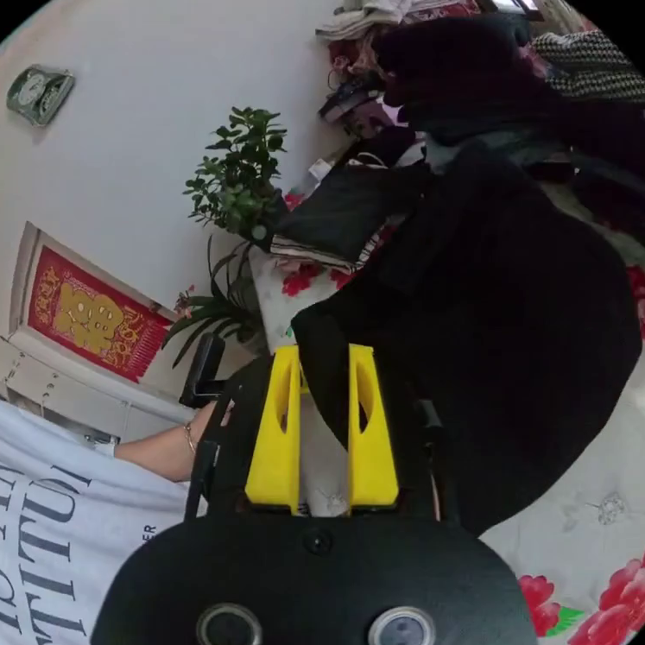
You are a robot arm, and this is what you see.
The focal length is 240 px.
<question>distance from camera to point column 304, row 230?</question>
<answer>About 59 centimeters.</answer>
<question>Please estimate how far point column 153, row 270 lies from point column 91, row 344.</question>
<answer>About 96 centimeters.</answer>
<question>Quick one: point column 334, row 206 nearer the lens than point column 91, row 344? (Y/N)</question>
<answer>Y.</answer>
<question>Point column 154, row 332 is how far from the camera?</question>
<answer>About 167 centimeters.</answer>
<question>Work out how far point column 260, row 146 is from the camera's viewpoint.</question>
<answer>About 68 centimeters.</answer>
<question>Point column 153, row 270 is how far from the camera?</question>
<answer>About 128 centimeters.</answer>
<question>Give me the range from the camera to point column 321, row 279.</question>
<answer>About 64 centimeters.</answer>
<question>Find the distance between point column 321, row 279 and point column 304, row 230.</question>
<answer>About 13 centimeters.</answer>
